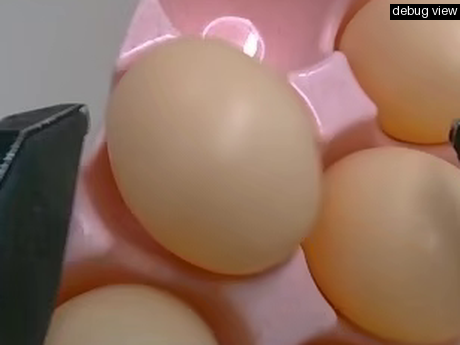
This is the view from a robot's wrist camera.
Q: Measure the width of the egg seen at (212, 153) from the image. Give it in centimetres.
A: 4 centimetres
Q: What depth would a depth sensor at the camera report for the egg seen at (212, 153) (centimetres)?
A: 10 centimetres
